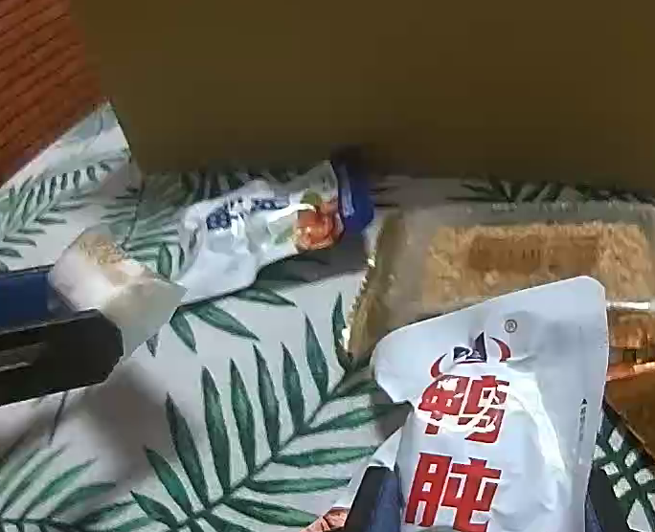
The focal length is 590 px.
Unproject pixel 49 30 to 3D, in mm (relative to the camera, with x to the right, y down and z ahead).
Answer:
(-463, -375, 821)

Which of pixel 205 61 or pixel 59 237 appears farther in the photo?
pixel 59 237

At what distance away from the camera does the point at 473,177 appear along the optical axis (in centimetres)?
23.7

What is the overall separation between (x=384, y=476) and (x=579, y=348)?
0.050 metres

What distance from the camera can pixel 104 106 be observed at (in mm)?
525

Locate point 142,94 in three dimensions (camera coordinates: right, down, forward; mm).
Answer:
(-102, -91, 298)

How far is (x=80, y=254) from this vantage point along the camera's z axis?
0.170 meters

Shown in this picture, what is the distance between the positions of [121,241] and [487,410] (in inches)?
8.70

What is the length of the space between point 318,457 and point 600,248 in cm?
9.9

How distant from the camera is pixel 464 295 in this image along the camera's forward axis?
0.523ft

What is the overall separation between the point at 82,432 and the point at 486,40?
194 mm

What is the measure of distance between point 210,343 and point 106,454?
53 millimetres

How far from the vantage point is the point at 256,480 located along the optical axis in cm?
15.3

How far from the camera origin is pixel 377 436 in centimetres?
15.3

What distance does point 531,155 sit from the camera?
8.49 inches

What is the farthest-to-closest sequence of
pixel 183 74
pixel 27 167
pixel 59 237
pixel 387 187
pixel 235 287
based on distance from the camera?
pixel 27 167 > pixel 59 237 > pixel 183 74 > pixel 387 187 > pixel 235 287

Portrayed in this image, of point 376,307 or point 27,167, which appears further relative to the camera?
point 27,167

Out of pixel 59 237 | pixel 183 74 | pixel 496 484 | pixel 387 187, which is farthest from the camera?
pixel 59 237

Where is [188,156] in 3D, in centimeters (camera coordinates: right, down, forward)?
(-7.8, -6.0, 31.5)

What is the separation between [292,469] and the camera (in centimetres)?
15.3

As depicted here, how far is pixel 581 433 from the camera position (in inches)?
4.26

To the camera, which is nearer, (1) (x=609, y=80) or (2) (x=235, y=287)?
(1) (x=609, y=80)

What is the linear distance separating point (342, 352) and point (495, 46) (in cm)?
11.7
